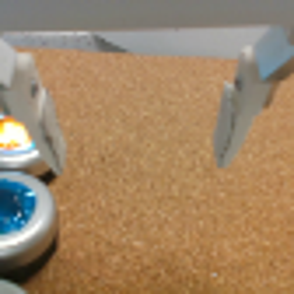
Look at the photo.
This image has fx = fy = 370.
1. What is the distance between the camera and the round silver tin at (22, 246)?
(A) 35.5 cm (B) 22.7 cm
(B) 22.7 cm
